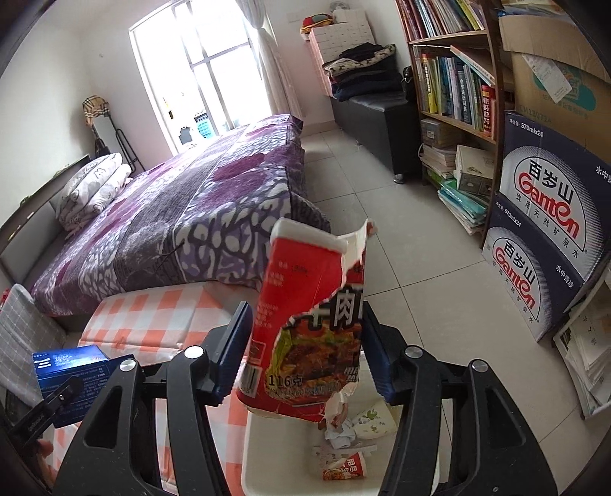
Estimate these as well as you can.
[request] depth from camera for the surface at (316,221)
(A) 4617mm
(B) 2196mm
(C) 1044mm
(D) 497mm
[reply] (D) 497mm
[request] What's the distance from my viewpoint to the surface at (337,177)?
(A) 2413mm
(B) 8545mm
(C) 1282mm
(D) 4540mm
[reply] (C) 1282mm
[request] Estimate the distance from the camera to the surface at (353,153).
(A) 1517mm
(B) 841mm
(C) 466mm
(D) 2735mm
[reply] (A) 1517mm
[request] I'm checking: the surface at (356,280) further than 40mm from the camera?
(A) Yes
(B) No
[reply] (A) Yes
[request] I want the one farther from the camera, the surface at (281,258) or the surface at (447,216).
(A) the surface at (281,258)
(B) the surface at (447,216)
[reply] (B) the surface at (447,216)
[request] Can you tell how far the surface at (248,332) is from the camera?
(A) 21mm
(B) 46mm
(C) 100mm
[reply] (C) 100mm
